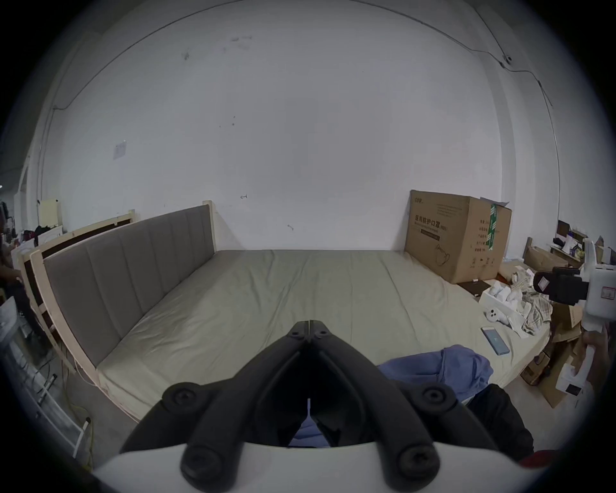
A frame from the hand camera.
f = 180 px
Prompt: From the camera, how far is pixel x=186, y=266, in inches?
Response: 33.7 inches

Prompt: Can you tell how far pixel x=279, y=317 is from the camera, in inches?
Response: 23.7 inches

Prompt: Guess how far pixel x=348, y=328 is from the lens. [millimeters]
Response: 553 millimeters

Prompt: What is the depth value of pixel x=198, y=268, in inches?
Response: 38.8 inches

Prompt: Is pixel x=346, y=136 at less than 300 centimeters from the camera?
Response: Yes

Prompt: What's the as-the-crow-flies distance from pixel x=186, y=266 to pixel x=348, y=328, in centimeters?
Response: 86.9 centimeters

